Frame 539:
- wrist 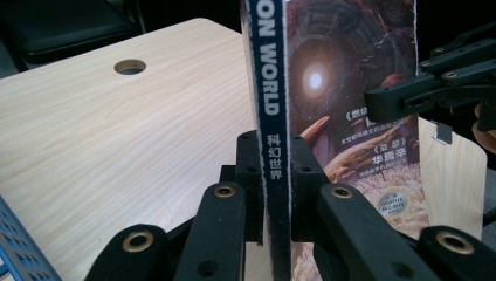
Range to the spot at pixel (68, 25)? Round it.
Roughly 0.90 m.
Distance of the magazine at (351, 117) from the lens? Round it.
I'd say 0.17 m.
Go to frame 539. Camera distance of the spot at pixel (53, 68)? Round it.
Roughly 0.39 m.
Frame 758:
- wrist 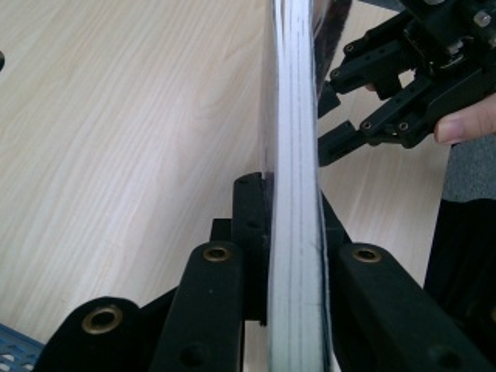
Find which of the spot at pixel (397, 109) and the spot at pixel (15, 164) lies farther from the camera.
The spot at pixel (15, 164) is deeper.
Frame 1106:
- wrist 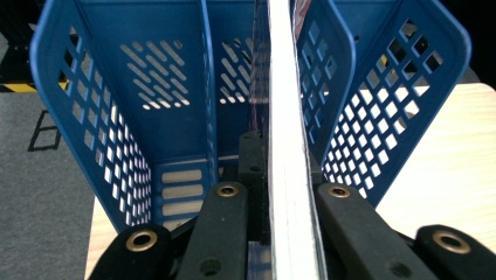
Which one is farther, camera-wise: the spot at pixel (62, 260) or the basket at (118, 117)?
The spot at pixel (62, 260).
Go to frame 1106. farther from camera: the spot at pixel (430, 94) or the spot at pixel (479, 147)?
Farther: the spot at pixel (479, 147)
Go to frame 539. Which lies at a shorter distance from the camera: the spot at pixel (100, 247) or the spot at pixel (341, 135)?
The spot at pixel (341, 135) is closer to the camera.
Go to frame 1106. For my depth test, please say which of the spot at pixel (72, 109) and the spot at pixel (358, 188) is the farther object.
The spot at pixel (358, 188) is the farther one.
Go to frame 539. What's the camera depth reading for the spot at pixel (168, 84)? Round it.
Approximately 0.39 m.
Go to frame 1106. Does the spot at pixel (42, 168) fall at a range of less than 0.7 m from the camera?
no
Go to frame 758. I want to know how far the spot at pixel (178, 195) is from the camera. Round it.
0.32 m or so.
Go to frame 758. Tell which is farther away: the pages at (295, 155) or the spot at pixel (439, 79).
The spot at pixel (439, 79) is the more distant one.
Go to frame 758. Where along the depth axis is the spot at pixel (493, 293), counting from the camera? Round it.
Depth: 0.35 m.
